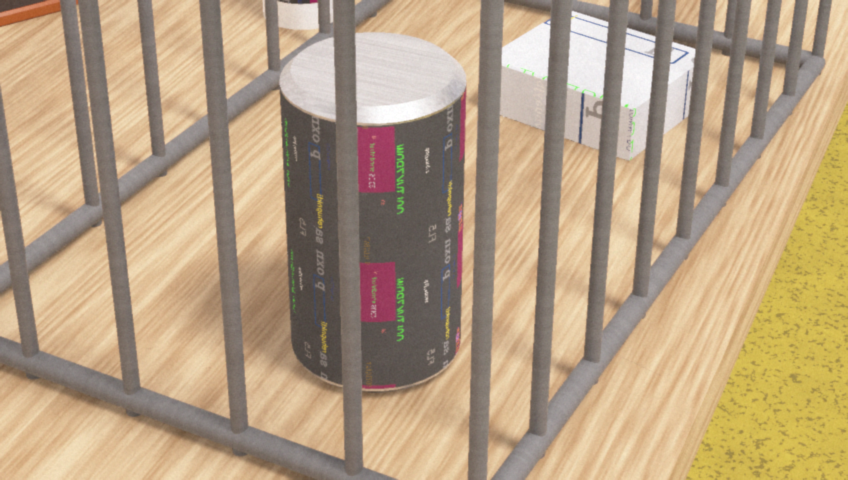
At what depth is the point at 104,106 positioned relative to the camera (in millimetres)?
534

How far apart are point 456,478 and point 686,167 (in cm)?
17.7

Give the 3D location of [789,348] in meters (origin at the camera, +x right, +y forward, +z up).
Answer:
(0.446, 1.994, -0.132)

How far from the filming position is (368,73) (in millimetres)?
571

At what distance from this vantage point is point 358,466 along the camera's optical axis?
0.559 meters

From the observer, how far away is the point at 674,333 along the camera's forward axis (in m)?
0.650

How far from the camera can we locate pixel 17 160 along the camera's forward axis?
0.762 m

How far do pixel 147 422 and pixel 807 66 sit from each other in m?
0.402

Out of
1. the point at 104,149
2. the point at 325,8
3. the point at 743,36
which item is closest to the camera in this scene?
the point at 104,149

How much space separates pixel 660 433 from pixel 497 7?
215mm

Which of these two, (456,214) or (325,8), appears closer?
(456,214)

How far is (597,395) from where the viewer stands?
61.6cm

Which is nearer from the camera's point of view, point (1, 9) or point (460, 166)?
point (460, 166)

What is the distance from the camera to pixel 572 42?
80.7 cm

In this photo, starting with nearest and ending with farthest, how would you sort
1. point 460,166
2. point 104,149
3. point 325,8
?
point 104,149, point 460,166, point 325,8

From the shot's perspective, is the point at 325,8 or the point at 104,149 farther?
the point at 325,8

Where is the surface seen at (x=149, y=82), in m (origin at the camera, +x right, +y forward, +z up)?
(-0.122, 0.724, 0.070)

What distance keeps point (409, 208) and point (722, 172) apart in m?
0.204

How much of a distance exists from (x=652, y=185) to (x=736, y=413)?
51.63 inches

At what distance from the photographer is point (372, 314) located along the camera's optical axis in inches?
23.31

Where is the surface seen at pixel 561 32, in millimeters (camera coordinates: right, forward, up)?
(42, 494, 63)

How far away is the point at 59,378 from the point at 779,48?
423 mm

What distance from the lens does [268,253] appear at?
0.697 meters
